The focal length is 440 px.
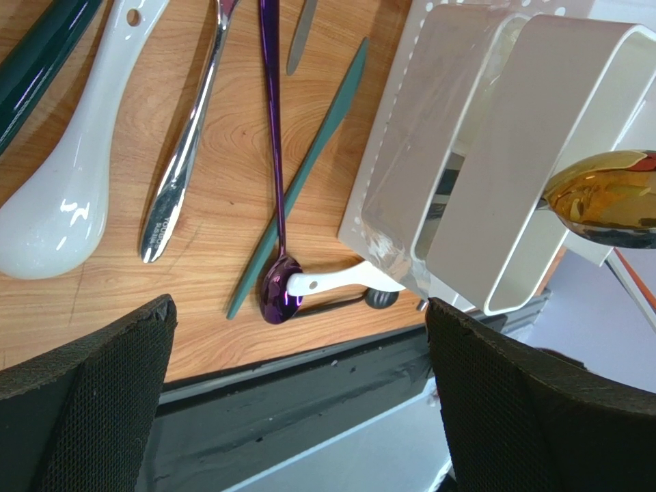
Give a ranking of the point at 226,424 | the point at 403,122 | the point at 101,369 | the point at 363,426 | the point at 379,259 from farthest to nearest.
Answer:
the point at 363,426, the point at 226,424, the point at 379,259, the point at 403,122, the point at 101,369

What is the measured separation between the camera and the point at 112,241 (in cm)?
21.1

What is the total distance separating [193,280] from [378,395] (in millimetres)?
344

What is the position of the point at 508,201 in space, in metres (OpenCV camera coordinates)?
(0.076, -0.019, 0.191)

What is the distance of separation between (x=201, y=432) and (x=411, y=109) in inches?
10.75

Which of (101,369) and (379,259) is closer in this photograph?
(101,369)

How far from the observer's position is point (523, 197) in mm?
186

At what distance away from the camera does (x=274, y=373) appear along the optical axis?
0.367 meters

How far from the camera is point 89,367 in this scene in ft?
0.282

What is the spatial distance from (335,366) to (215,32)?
31.9 centimetres

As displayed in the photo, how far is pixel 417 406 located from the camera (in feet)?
2.127

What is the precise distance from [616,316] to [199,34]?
33.65 inches

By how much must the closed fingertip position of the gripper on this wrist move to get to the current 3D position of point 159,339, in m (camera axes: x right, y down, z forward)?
(-0.040, 0.008, -0.021)

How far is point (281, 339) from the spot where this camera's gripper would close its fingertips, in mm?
209

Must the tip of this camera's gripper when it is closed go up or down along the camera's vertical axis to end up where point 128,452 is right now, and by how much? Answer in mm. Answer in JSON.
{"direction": "down", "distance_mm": 31}

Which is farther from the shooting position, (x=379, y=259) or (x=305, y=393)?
(x=305, y=393)

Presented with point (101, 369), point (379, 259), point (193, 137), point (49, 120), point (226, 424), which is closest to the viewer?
point (101, 369)

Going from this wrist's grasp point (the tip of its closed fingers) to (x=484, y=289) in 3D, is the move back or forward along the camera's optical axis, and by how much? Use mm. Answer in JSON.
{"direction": "forward", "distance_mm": 51}

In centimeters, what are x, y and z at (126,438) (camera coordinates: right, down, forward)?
(-4.9, 4.7, 10.4)

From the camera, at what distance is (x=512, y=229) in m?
0.190

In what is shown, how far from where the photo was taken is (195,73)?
20.1 centimetres

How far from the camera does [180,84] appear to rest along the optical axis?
19.7 centimetres

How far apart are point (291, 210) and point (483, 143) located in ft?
0.419

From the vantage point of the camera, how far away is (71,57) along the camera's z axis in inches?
6.44

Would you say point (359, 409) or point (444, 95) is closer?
point (444, 95)

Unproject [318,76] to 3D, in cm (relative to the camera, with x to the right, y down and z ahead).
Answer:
(-0.5, -9.5, 24.9)

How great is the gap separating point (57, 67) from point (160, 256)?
0.107m
